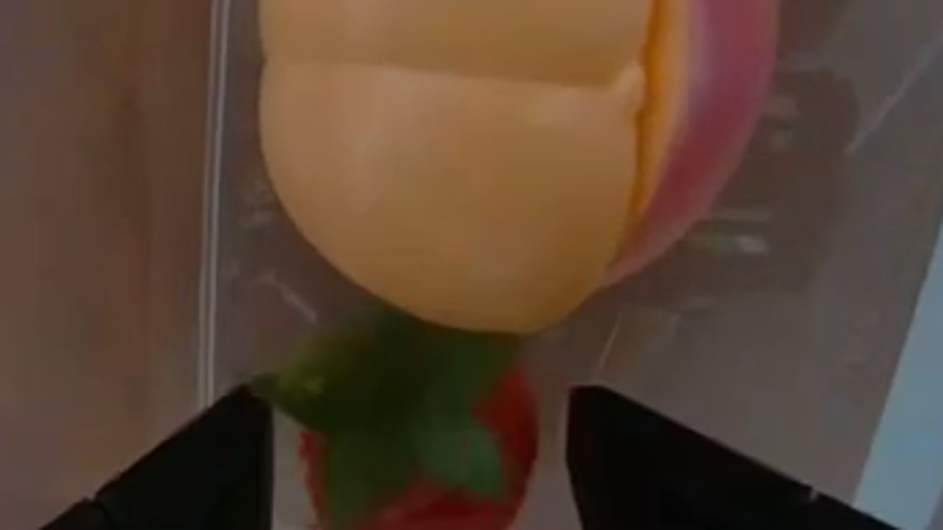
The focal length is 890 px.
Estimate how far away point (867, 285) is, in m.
0.126
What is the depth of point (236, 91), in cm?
12.4
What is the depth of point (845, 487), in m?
0.137
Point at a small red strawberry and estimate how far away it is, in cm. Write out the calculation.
Position in the image: (408, 397)
Edges: (310, 489), (528, 388)
Size in pixels = sqrt((528 - 310)^2 + (489 - 388)^2) = 240 px
True size: about 3.0 cm
Distance from the camera = focal length * true size / size in pixels = 890 * 3.0 / 240 = 11.1 cm
